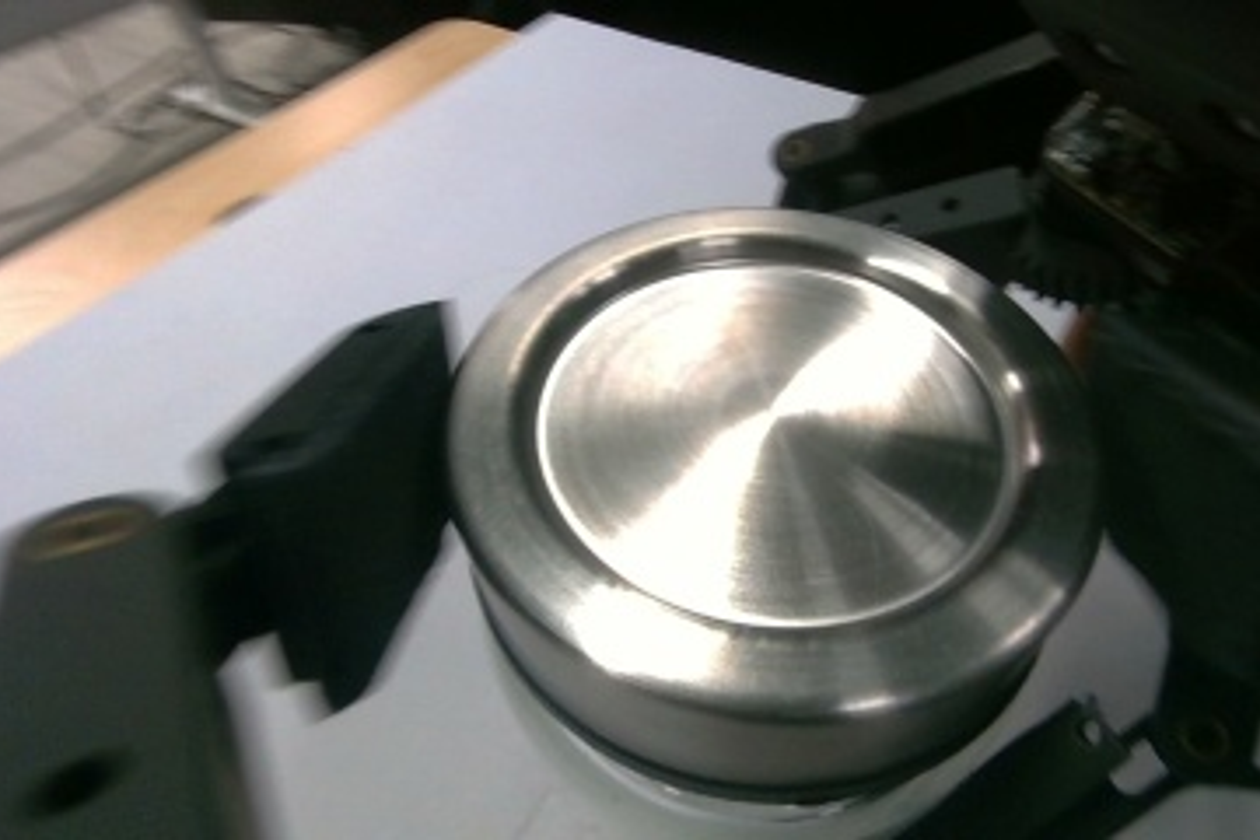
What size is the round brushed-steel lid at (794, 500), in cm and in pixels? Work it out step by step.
True size ≈ 6.5 cm
Opposite edges: (456, 500), (1090, 500)
Size in pixels = 1090 - 456 = 634 px
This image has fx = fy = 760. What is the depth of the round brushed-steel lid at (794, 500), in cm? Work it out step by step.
Depth = focal length * true size / size in pixels = 760 * 6.5 / 634 = 7.8 cm
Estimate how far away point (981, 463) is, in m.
0.080
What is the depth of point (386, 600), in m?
0.080
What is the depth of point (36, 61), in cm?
164.3
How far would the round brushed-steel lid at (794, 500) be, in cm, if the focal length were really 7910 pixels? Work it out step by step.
Depth = focal length * true size / size in pixels = 7910 * 6.5 / 634 = 81.1 cm
